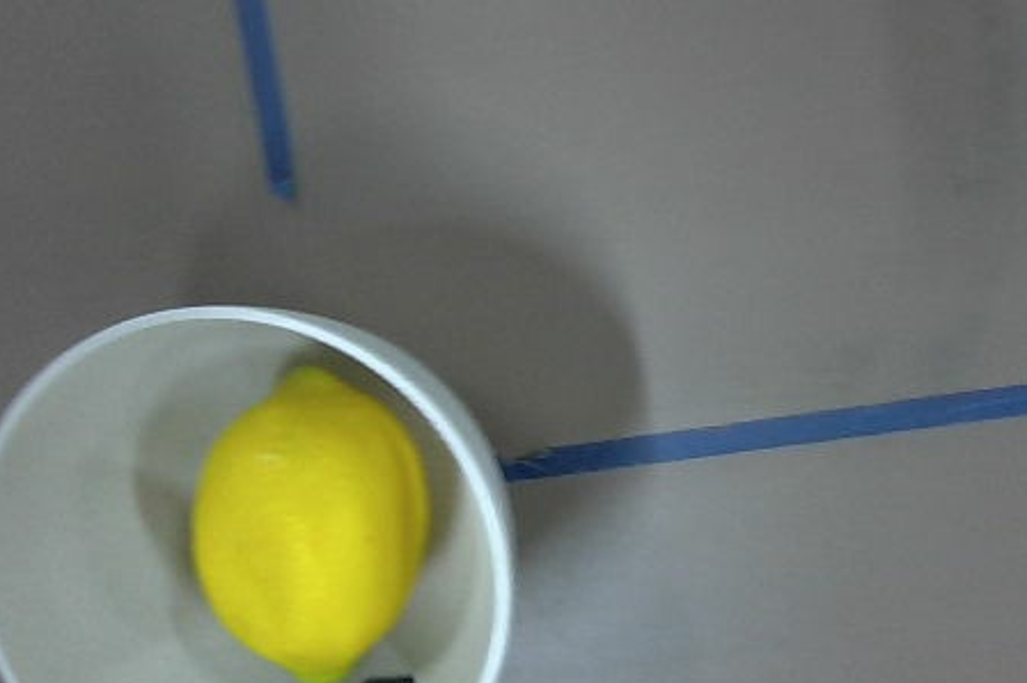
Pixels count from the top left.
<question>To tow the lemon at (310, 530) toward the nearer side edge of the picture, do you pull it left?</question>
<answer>yes</answer>
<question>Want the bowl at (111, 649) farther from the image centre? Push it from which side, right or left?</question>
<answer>right</answer>
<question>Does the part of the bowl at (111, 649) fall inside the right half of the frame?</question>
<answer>no</answer>
